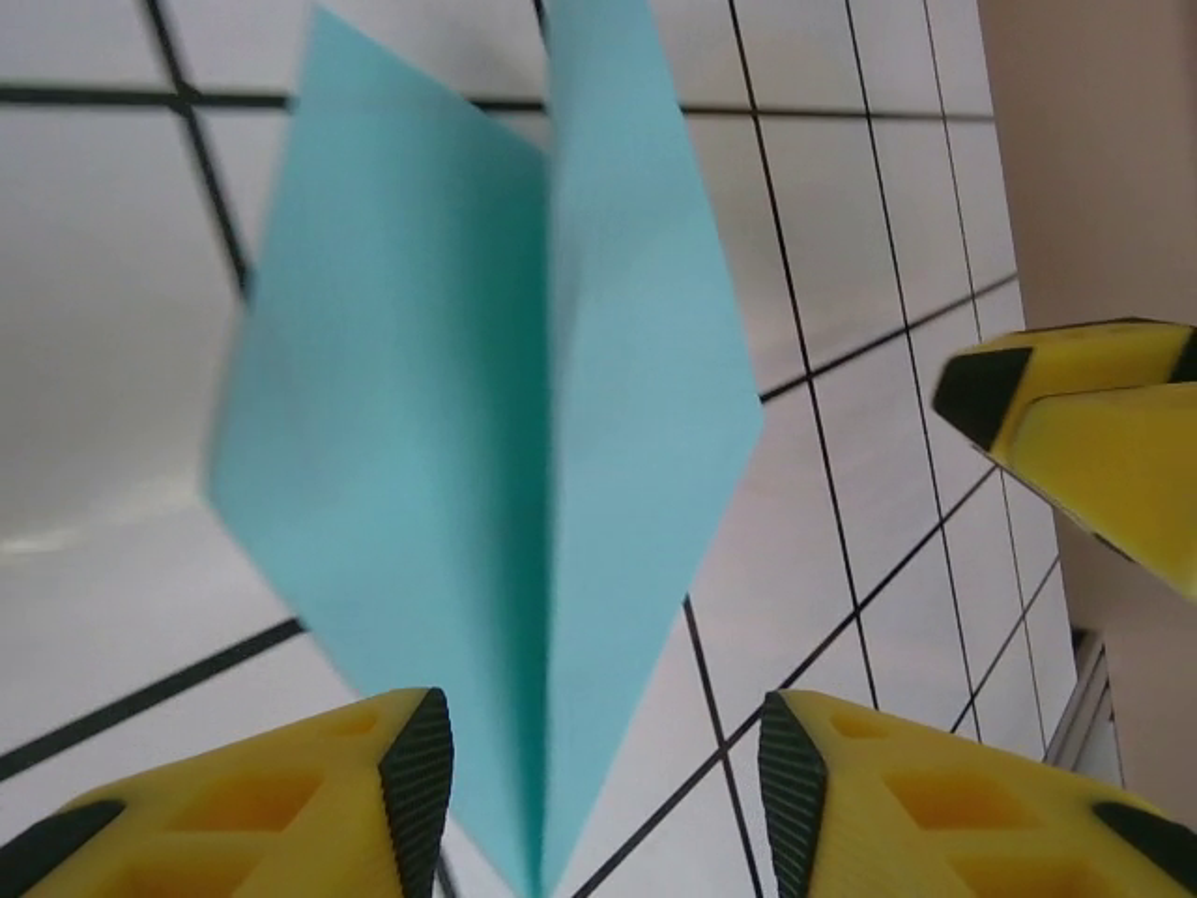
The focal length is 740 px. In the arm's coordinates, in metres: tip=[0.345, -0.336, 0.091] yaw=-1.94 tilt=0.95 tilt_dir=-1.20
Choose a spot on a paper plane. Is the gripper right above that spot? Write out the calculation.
Paper plane: at (507, 451)
Spot straight below the gripper: (325, 655)
Offset right in the picture: about 0.044 m
Offset up in the picture: about 0.045 m
Picture right, in the arm's axes = (cos(yaw), sin(yaw)) = (cos(-1.94), sin(-1.94)) = (-0.361, -0.933)
Picture up, in the arm's axes = (-sin(yaw), cos(yaw)) = (0.933, -0.361)
Move = offset right * picture right + offset up * picture up = 0.044 * (-0.361, -0.933) + 0.045 * (0.933, -0.361) = (0.026, -0.057) m
Target = tip + move = (0.345, -0.336) + (0.026, -0.057) = (0.371, -0.393) m
Distance to move = sqrt(0.026^2 + (-0.057)^2) = 0.063 m
Lined up (within 0.02 m)? 0.063 >= 0.02, so no
